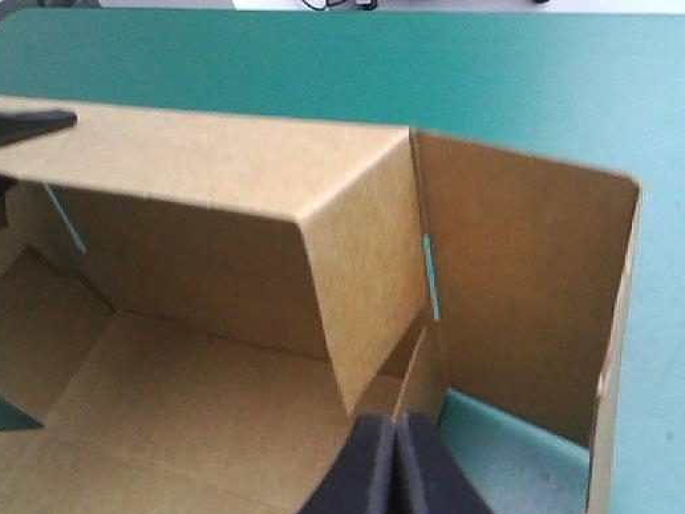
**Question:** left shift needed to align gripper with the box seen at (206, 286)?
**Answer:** Yes.

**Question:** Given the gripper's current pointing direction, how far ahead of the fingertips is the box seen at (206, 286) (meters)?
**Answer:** 0.305 meters.

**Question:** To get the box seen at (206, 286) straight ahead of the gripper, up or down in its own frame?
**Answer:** Down.

